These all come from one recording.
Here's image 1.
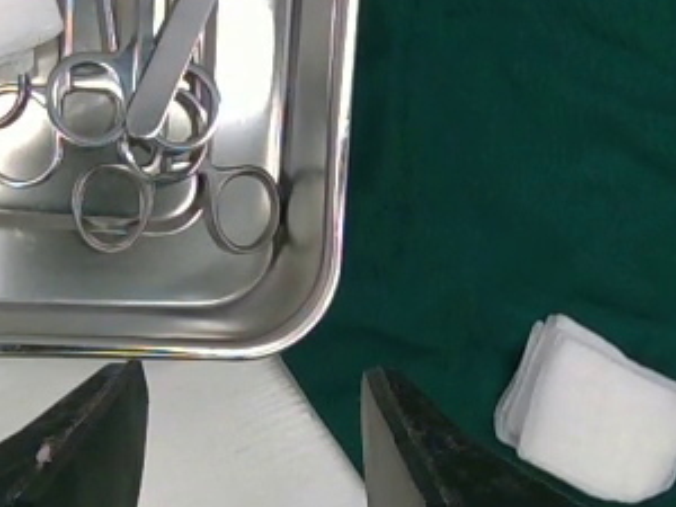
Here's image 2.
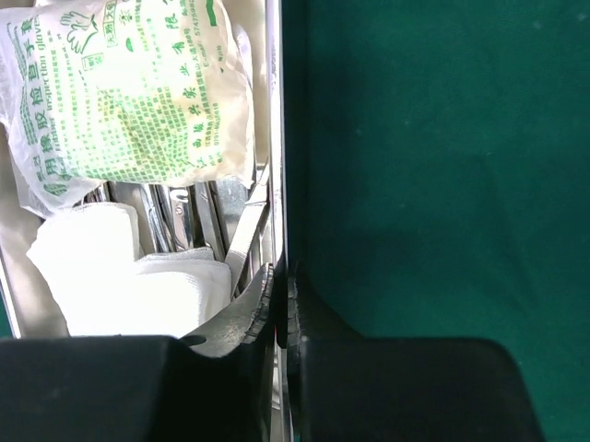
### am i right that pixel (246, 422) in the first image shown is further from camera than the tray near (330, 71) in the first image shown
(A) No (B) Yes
(B) Yes

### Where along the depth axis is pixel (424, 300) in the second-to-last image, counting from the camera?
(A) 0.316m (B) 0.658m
(A) 0.316m

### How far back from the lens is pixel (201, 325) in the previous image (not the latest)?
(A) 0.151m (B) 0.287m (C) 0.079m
(B) 0.287m

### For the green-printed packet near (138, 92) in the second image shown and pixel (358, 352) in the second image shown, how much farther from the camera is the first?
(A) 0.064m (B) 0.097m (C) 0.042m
(B) 0.097m

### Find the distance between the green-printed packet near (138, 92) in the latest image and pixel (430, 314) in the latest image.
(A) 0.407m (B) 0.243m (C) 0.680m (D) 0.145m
(D) 0.145m

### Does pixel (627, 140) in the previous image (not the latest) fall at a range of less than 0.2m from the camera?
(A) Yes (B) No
(B) No

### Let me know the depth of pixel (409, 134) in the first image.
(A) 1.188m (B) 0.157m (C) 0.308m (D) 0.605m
(C) 0.308m

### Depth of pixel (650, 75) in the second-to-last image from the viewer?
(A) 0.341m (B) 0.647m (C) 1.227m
(A) 0.341m

